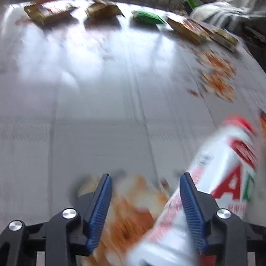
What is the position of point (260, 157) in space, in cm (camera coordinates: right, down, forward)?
(18.9, 3.7, 22.8)

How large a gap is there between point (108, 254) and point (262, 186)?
21.1cm

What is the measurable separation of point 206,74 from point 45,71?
26.5 centimetres

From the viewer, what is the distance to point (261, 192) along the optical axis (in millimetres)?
195

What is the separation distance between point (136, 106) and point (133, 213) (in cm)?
12.4

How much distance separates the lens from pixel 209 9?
83.5 centimetres

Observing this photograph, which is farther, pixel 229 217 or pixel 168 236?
pixel 168 236

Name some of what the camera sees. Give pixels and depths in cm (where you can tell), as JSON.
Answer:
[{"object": "floral table", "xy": [95, 100], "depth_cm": 21.4}, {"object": "green packet", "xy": [146, 17], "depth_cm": 35.0}, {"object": "white yoghurt bottle", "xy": [216, 182]}]

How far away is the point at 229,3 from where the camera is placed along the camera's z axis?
854 mm

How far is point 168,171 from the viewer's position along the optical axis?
18.5 centimetres

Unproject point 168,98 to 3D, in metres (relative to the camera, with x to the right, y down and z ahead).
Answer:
(0.047, -0.047, 0.244)

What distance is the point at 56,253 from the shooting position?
0.053 meters

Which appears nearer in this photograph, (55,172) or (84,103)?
(55,172)

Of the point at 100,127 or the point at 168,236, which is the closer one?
the point at 168,236

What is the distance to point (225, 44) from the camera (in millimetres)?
403

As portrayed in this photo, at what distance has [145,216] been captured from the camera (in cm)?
15.6

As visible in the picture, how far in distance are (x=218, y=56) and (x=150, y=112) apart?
270 mm

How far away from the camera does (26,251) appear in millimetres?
58
